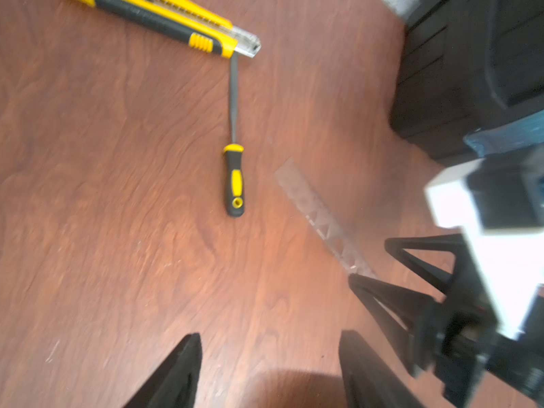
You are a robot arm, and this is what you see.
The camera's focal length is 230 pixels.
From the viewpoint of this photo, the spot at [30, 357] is 154 mm away.
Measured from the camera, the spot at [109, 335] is 173 mm away.
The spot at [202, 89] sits 215 mm from the camera.
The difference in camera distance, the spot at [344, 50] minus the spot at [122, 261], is 117 mm.
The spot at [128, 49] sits 192 mm from the camera.
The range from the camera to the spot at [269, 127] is 242 mm.
